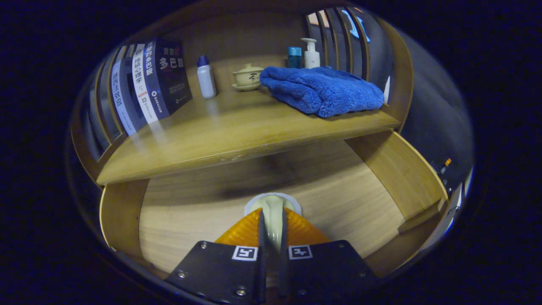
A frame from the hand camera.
### Find the distance between the surface at 316,99 and the camera.
131 millimeters.

### How far back from the lens is the surface at 349,153?
264 millimeters.

### Checking: how far is the desk seen at 220,131 from my camera right now?
138 millimeters.

